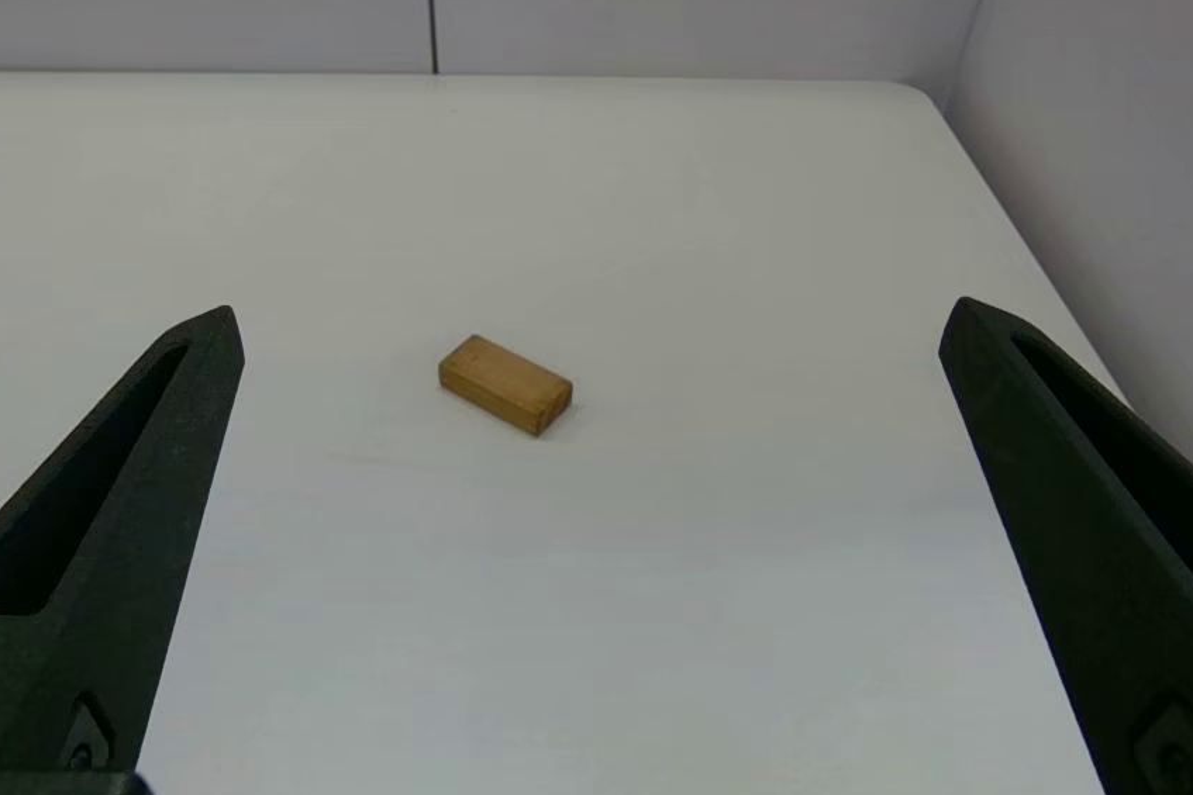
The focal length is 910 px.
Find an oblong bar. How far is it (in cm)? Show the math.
Position in the image: (504, 386)
Edges: (447, 354), (562, 414)
Size in pixels = sqrt((562 - 447)**2 + (414 - 354)**2) = 130 px
Physical size ~ 6.0 cm
Distance = focal length * physical size / size in pixels = 910 * 6.0 / 130 = 42.0 cm
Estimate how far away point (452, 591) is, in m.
0.334
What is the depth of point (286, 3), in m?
0.616
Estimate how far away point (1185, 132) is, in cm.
40.8
